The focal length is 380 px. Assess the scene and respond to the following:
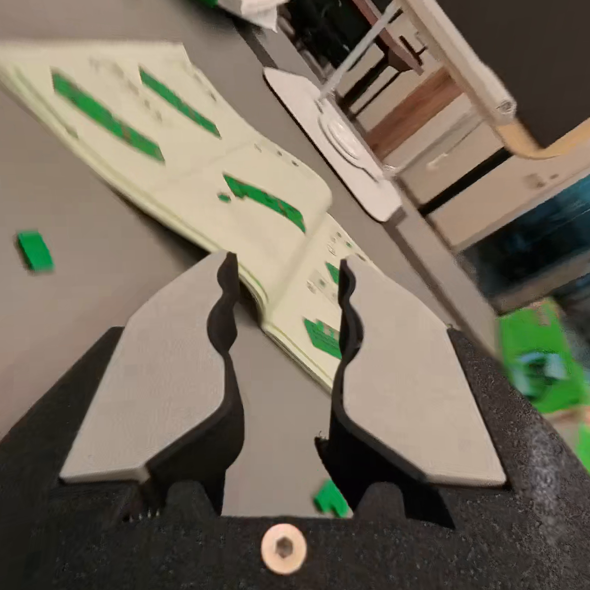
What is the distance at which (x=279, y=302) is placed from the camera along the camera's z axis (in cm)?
23.4

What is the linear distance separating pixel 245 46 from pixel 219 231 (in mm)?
351

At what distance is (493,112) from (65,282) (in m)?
0.422

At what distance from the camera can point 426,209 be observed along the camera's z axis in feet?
5.145

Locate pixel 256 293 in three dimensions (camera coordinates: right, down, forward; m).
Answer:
(-0.021, -0.001, 0.201)

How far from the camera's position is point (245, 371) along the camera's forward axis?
0.190 metres

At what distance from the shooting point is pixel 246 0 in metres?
0.389

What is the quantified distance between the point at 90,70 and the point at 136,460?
0.244 meters

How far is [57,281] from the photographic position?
146 millimetres

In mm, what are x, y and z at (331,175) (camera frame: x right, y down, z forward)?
(40, -134, 428)

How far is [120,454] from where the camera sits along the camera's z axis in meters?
0.064

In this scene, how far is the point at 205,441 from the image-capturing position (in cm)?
6.8

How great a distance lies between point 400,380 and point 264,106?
1.244ft

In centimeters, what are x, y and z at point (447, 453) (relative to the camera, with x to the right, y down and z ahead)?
(2.6, 2.7, 6.6)

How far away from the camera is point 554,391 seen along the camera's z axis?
0.389 m

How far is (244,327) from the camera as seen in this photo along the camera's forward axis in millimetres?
206
